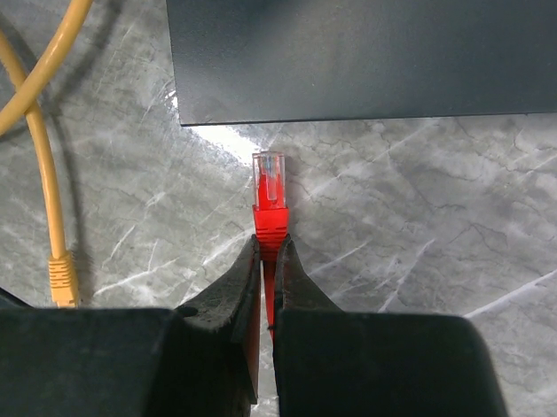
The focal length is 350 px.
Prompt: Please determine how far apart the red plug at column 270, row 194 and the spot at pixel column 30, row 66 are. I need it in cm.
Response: 11.9 centimetres

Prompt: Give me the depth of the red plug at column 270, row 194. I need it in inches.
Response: 5.2 inches

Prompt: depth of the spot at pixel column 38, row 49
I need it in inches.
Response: 5.8 inches

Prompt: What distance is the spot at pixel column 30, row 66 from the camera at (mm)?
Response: 150 millimetres

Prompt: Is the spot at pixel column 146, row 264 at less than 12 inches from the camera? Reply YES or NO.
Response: YES

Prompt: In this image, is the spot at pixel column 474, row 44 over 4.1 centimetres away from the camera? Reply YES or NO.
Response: YES

